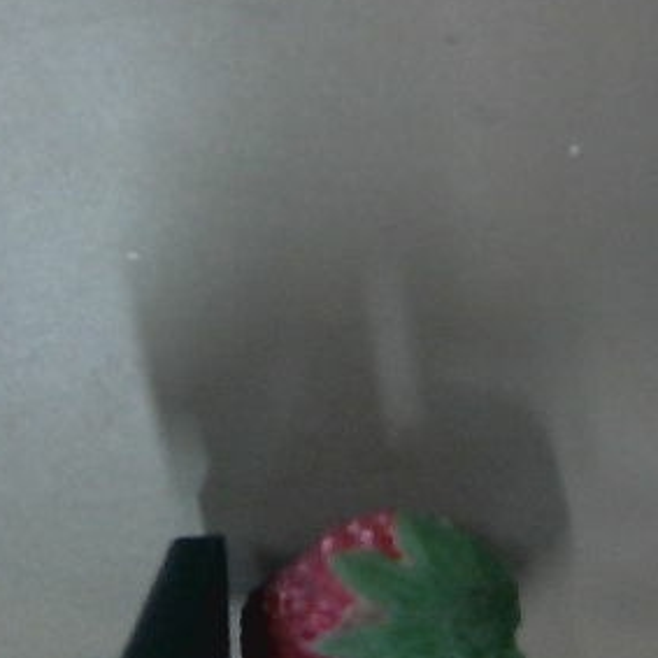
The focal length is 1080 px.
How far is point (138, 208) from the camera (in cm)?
13.5
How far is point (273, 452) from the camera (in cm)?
14.6
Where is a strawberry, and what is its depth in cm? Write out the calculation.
Position in the image: (375, 645)
Endpoints: (242, 630), (515, 630)
Apparent size = 515 - 242 = 273 px
Real size ≈ 3.5 cm
Depth = focal length · real size / apparent size = 1080 · 3.5 / 273 = 13.8 cm
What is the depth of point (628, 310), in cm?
13.8
